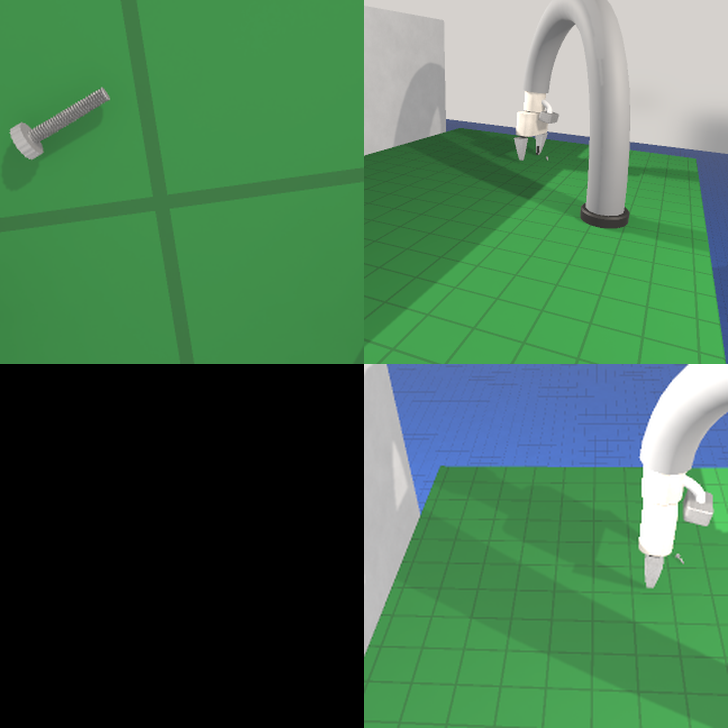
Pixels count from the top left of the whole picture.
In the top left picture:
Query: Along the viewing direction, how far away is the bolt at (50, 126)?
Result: It's 10.9cm away.
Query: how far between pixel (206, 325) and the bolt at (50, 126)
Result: The distance is about 5.4cm.
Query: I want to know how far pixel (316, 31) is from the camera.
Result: Approximately 10.7cm.
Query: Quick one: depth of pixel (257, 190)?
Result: 11.4cm.
